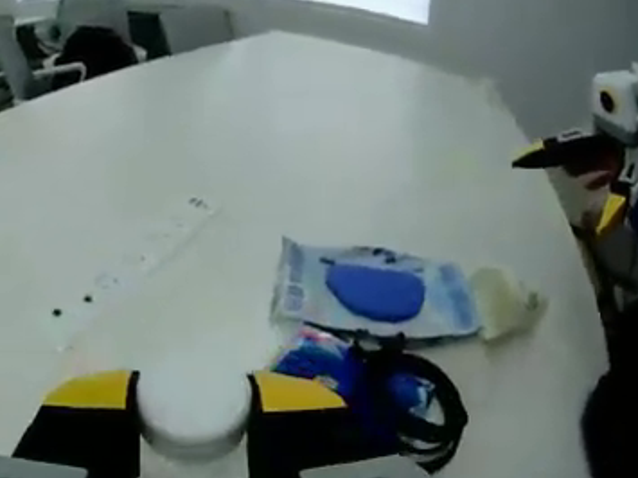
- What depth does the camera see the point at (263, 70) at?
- 100.3 cm.
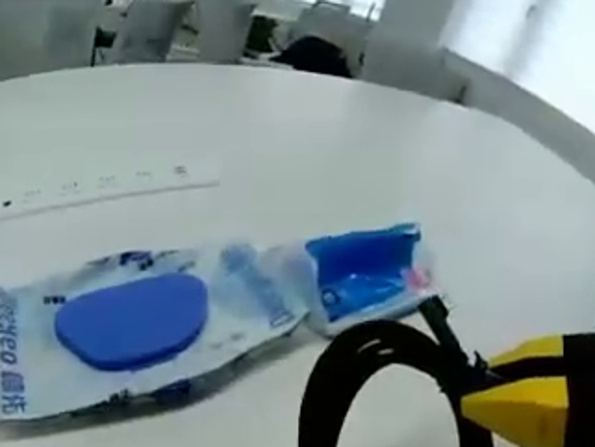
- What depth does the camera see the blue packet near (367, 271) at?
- 33.9 cm.
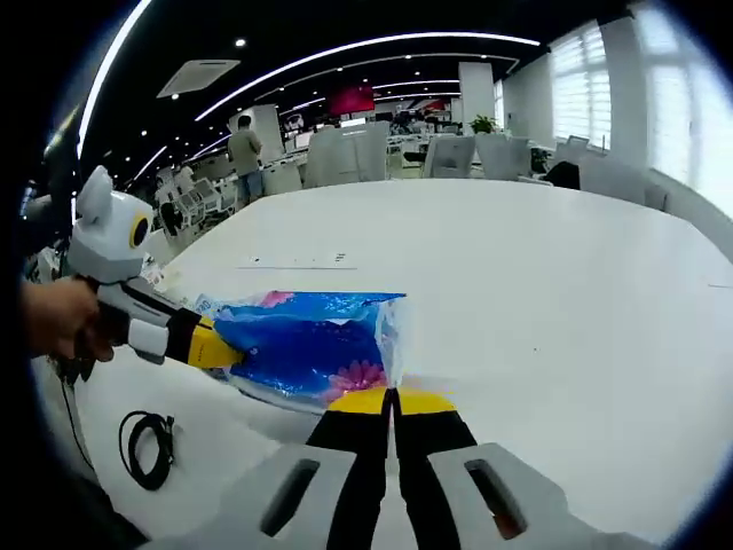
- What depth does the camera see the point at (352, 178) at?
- 106.7 cm.
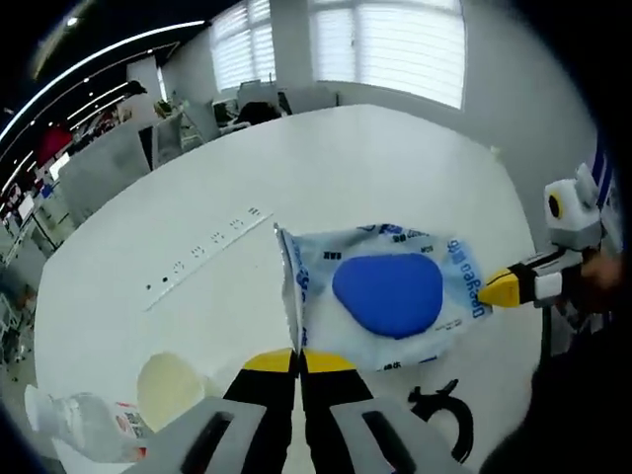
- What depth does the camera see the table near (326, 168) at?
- 47.7 cm.
